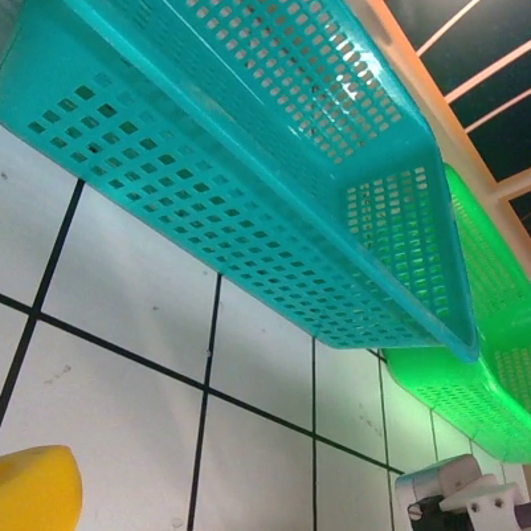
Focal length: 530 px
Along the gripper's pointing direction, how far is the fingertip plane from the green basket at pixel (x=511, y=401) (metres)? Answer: 0.277 m
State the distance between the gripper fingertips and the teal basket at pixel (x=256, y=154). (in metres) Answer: 0.146 m
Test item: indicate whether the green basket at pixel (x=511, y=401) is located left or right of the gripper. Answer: Right
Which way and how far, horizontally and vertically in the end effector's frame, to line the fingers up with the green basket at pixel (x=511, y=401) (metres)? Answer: Right: 0.149 m, down: 0.209 m
